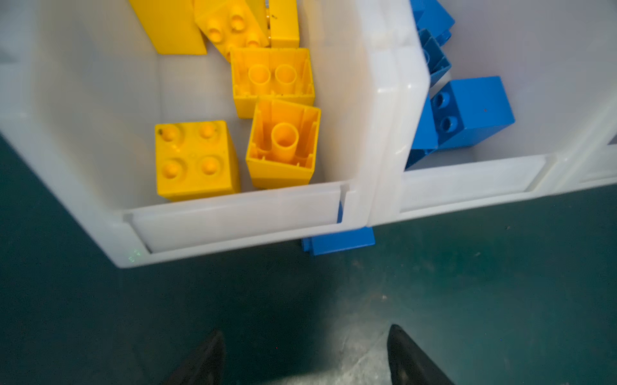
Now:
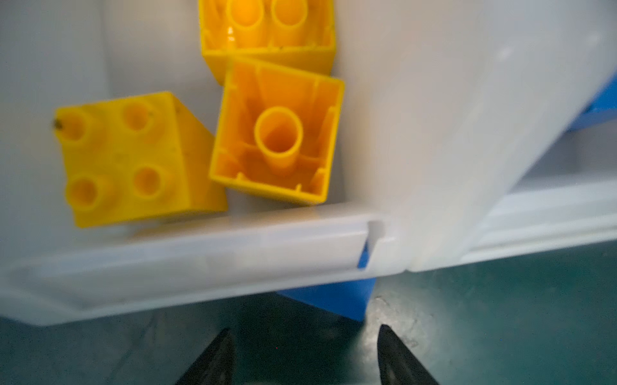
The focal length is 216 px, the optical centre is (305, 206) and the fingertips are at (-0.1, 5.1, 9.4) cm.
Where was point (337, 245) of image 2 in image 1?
[323, 202]
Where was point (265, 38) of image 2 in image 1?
[271, 90]
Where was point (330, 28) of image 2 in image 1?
[311, 84]
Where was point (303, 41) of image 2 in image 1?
[294, 92]
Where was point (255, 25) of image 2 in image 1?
[265, 82]
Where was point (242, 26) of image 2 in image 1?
[257, 83]
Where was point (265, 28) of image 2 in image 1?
[271, 84]
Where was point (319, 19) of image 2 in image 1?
[304, 80]
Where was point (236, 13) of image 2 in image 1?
[253, 76]
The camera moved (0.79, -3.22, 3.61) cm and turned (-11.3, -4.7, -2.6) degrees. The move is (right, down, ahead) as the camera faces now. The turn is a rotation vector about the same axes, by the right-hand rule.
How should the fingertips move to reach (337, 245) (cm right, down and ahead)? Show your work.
Same point in image 1: (323, 202)
Lens distortion: small
Without the rotation = (323, 202) rotated by (11.3, 4.7, 2.6) degrees = (343, 160)
Shift in y = 160 − 245 = -85 px
Pixels from centre = 160 − 206 = -46 px
Depth = (focal length × move down − pixels from centre × move ahead) ÷ shift = (216 × (-3.22) − (-46) × 3.61) ÷ (-85) = (-695.52 − (-166.06)) ÷ (-85) = -529.46 ÷ (-85) = 6.2 cm
Right of the camera = (x − centre x) × depth ÷ focal length = (337 − 305) × 6.2 ÷ 216 = 0.9 cm
Down from the camera = (y − centre y) × depth ÷ focal length = (245 − 206) × 6.2 ÷ 216 = 1.1 cm
From the fingertips = (right, down, depth) − fingertips = (0.9, 1.1, 6.2) − (-0.1, 5.1, 9.4) = (1.0, -4.0, -3.2) cm
If I closed now, would that point be between the fingertips? no
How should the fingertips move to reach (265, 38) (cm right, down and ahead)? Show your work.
Same point in image 1: (271, 90)
Lens distortion: small
Without the rotation = (271, 90) rotated by (11.3, 4.7, 2.6) degrees = (293, 28)
Shift in x = 293 − 265 = 28 px
Pixels from centre = 293 − 305 = -12 px
Depth = (focal length × move right − pixels from centre × move ahead) ÷ shift = (216 × 0.79 − (-12) × 3.61) ÷ 28 = (170.64 − (-43.32)) ÷ 28 = 213.96 ÷ 28 = 7.6 cm
Right of the camera ≈ -1.4 cm
Down from the camera ≈ -5.6 cm
From the fingertips = (right, down, depth) − fingertips = (-1.4, -5.6, 7.6) − (-0.1, 5.1, 9.4) = (-1.3, -10.7, -1.8) cm
If I closed now, would that point be between the fingertips? no
